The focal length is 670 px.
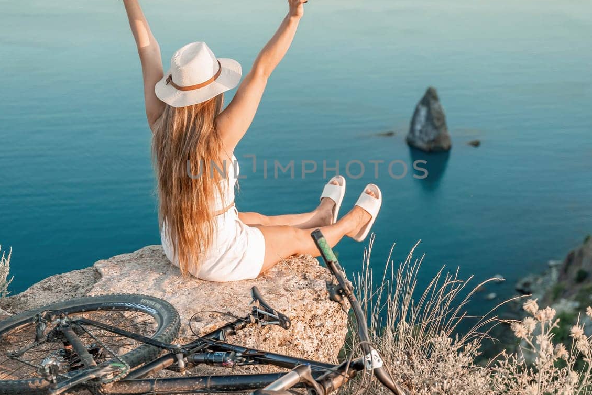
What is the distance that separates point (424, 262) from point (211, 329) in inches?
2749

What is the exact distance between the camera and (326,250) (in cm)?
262

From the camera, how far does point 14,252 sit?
54575 mm

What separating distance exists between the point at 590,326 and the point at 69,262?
131 ft

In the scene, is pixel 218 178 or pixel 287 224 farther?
pixel 287 224

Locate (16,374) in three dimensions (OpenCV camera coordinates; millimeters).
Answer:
(-1520, 959, 3737)

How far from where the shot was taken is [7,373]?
373cm

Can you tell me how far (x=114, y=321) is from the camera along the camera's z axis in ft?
13.7

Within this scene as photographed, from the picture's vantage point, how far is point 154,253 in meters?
5.11

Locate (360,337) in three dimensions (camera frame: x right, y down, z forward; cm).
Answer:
(25, 54, 264)

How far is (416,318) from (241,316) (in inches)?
51.7

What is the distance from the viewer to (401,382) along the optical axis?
3609 mm

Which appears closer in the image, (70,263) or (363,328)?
(363,328)

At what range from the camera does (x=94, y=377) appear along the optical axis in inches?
114

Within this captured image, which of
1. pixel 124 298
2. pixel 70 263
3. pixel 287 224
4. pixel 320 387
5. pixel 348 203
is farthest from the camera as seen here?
pixel 348 203

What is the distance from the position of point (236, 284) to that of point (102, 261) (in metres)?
1.16

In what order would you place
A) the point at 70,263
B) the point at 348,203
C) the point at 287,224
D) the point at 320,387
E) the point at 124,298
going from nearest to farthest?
the point at 320,387, the point at 124,298, the point at 287,224, the point at 70,263, the point at 348,203

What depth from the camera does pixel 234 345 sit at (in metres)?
2.90

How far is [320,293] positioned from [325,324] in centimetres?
20

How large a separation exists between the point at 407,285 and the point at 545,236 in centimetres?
7666

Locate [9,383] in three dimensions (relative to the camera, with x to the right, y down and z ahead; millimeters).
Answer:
(-1322, 857, 3170)

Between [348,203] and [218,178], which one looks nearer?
[218,178]

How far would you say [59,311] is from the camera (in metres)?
3.73
